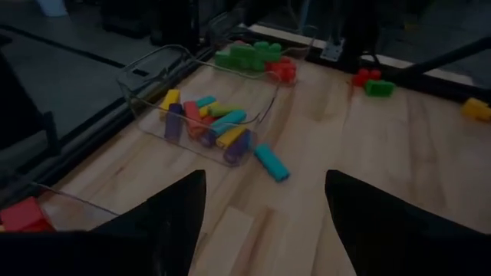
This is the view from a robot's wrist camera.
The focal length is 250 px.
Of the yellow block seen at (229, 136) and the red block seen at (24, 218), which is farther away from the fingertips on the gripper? The yellow block.
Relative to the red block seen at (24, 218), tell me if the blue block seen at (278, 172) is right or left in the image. Right.
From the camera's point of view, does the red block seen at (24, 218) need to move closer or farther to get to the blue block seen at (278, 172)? Farther.
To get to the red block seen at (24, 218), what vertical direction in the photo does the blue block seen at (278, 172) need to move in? Down.
